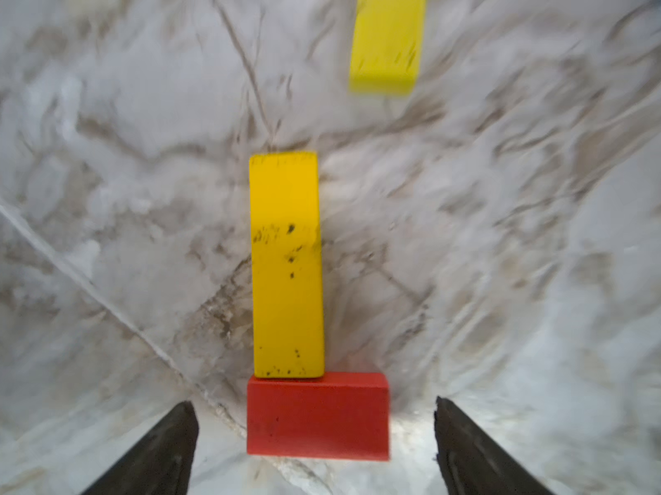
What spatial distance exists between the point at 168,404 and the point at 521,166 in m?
0.202

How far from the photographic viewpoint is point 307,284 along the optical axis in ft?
0.394

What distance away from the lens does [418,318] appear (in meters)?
0.134

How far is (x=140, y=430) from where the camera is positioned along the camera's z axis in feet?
0.423

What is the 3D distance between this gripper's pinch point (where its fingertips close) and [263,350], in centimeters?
3.6

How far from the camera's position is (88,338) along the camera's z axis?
0.431ft

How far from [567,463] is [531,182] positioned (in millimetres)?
123

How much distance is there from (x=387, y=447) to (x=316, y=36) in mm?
182

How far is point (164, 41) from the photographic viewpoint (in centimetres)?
14.1

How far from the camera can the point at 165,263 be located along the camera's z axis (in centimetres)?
13.4

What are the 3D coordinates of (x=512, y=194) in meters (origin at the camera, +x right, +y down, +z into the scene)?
(0.086, -0.023, 0.138)

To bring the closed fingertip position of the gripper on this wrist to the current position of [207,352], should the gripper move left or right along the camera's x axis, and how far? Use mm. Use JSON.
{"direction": "left", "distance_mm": 55}

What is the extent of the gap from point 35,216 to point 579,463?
28.7 cm

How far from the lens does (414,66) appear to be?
0.127m

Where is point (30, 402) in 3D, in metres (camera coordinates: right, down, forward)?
(-0.152, 0.074, 0.129)

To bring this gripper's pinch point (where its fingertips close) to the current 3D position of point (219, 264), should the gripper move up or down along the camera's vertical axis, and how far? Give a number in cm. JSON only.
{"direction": "up", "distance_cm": 4.6}

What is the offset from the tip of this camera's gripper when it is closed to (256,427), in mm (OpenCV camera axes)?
(-26, 19, 22)

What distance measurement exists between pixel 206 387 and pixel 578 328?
178 mm

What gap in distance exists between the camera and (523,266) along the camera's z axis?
136 mm

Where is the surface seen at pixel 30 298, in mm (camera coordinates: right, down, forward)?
(-154, 25, 132)

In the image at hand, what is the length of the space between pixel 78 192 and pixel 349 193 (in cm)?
13.8

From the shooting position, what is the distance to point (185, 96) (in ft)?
0.458
